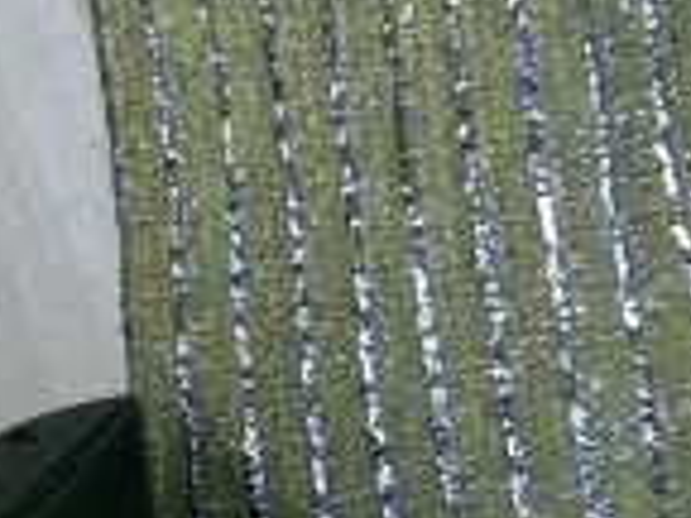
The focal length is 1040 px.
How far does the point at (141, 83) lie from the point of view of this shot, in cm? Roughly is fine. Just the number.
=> 13
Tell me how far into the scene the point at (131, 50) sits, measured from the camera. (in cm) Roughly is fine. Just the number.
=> 13
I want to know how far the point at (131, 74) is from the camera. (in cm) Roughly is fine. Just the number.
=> 13
